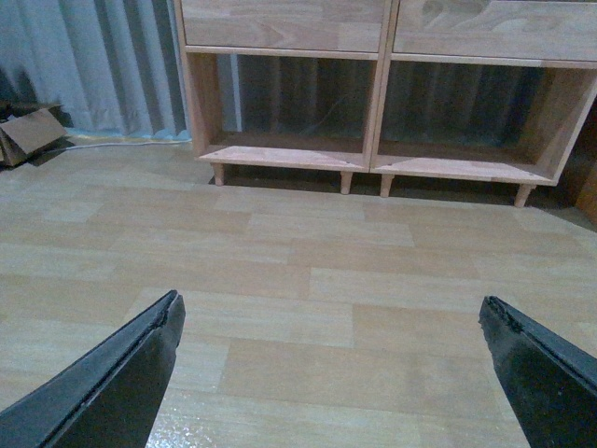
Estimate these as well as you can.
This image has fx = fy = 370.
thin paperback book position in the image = Not in view.
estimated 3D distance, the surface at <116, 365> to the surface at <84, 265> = 99.0 centimetres.
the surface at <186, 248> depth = 100.0 centimetres.
